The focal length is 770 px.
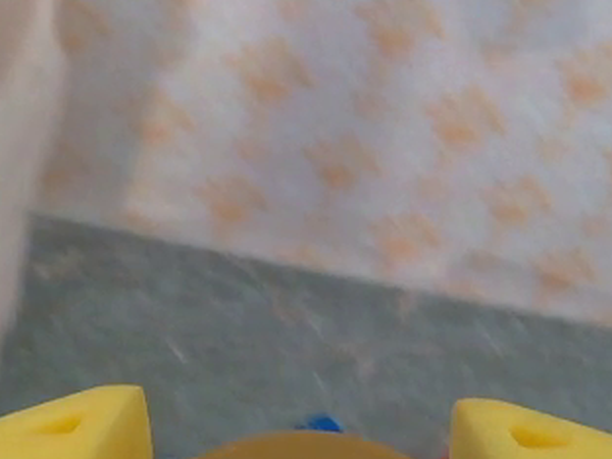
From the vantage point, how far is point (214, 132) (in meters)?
0.56

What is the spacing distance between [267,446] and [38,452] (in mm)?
23

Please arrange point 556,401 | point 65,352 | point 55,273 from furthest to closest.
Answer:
point 556,401 > point 55,273 > point 65,352

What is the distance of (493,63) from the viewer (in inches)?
20.31

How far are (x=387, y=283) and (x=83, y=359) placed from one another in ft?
0.82

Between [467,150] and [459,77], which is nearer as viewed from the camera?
[459,77]

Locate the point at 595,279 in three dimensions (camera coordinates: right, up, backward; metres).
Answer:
(0.245, -0.041, -0.665)

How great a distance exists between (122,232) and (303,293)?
14.8cm

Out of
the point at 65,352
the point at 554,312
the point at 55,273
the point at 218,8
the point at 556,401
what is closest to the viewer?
the point at 218,8

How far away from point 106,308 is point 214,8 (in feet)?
0.73

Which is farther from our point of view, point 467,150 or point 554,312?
point 554,312

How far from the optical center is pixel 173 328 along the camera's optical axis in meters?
0.56

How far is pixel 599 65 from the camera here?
1.692 feet

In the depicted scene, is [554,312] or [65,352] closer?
[65,352]

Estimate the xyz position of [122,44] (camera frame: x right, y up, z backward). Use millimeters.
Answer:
(-124, 126, -510)

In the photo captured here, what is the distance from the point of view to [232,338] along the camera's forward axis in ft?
1.86

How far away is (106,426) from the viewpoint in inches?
3.22

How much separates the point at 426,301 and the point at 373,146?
0.493 ft

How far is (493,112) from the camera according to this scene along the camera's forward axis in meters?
0.54

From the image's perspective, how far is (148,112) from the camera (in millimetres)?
549

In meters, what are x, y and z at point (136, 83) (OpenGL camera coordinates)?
(-0.119, 0.103, -0.532)

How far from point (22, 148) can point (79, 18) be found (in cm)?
27.1

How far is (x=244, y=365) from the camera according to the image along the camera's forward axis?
21.77 inches
